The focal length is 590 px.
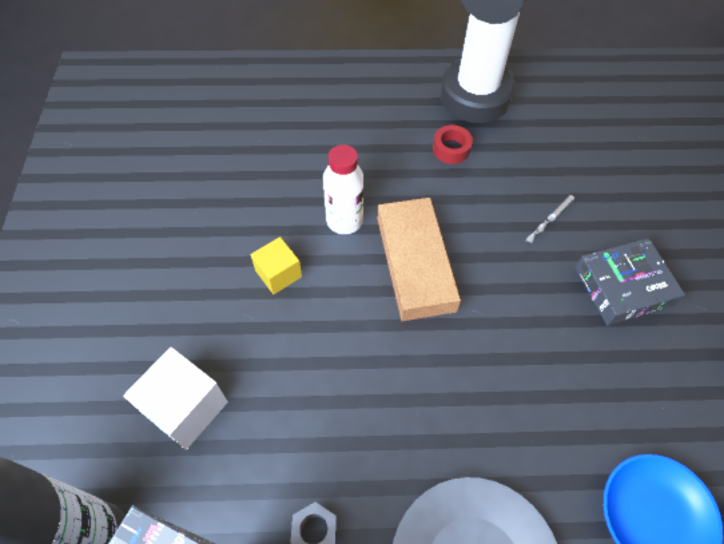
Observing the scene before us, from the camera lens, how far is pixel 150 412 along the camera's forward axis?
21.08 inches

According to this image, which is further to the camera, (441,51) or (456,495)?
(441,51)

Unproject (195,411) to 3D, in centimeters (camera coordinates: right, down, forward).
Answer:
(-15.1, 12.6, 54.5)

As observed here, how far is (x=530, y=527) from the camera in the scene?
534 mm

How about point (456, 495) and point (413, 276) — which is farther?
point (413, 276)

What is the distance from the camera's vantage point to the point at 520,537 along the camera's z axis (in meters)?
0.53

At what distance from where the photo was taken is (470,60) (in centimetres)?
72.7

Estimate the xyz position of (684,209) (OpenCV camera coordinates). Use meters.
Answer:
(0.395, -0.077, 0.719)

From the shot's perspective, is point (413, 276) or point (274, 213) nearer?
point (413, 276)

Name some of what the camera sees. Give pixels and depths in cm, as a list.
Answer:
- bowl [663,516]: 54.6 cm
- box [628,281]: 63.9 cm

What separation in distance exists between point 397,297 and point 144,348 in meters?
0.27

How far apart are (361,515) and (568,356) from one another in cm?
26.7

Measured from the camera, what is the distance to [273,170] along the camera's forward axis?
744 mm

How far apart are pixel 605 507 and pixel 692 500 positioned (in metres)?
0.09

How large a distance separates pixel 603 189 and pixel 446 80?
0.24 m

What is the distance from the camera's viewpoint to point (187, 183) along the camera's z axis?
0.73 meters

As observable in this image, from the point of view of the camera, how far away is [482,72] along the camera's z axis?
73.2cm

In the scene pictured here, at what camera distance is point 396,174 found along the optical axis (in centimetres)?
74.2
